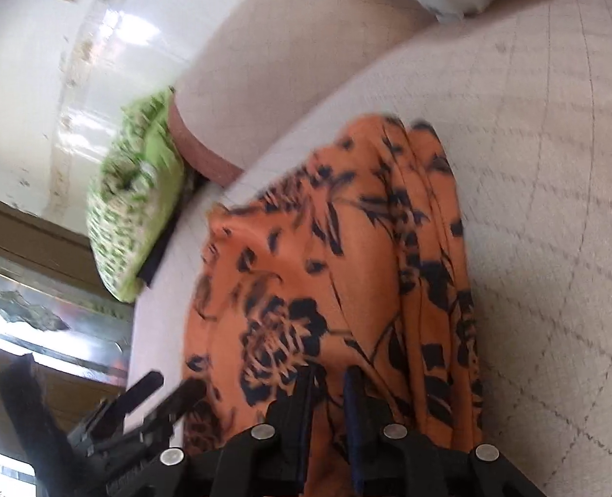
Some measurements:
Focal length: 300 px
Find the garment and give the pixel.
(320,263)
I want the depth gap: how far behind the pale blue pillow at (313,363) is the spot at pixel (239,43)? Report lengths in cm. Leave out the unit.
no pale blue pillow visible
